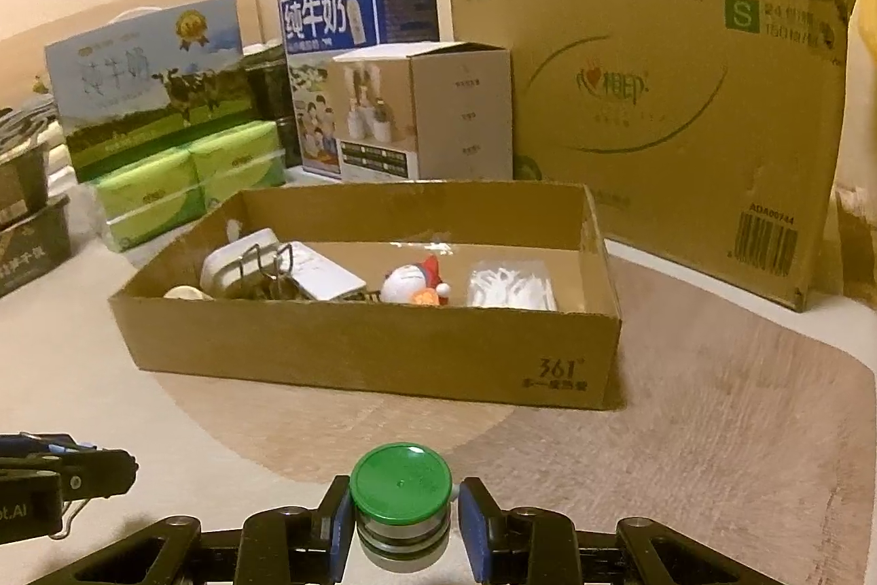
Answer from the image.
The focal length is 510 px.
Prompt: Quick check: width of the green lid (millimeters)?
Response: 27

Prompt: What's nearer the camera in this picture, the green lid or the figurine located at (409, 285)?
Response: green lid

